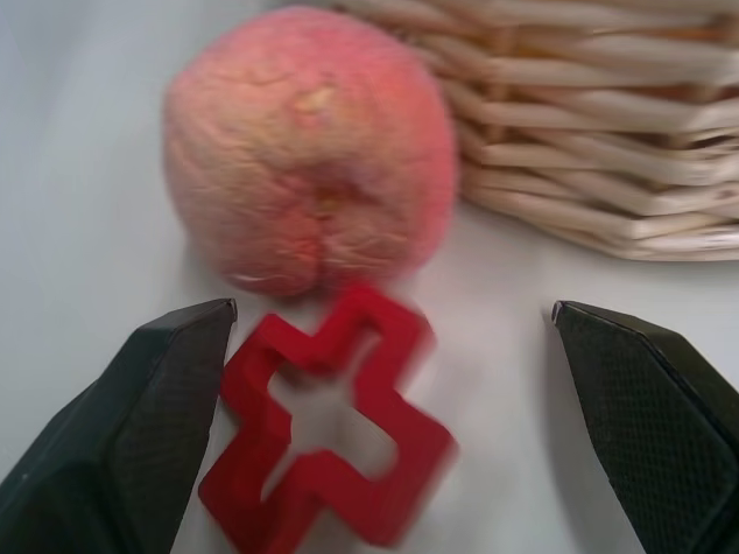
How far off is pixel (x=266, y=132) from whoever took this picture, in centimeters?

7.6 cm

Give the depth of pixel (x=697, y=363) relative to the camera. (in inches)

2.7 in

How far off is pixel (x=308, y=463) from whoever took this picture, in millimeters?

81 mm

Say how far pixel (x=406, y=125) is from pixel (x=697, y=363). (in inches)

2.3 in

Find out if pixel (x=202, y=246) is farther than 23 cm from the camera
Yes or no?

No

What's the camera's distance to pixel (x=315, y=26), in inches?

3.2 in

